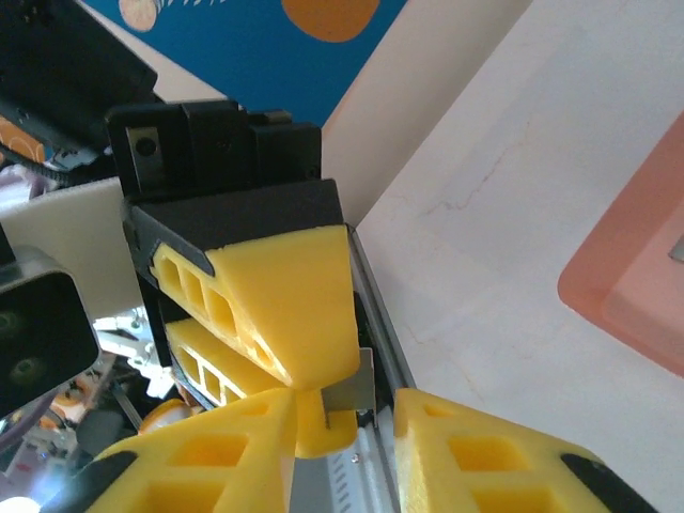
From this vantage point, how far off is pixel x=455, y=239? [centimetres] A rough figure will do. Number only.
47
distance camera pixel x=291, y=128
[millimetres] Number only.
143
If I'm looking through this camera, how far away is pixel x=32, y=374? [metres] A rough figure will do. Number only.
0.13
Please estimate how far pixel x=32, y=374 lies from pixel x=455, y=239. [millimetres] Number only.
415
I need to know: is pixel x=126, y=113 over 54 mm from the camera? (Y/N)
Y
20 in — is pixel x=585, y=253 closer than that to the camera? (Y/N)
Y
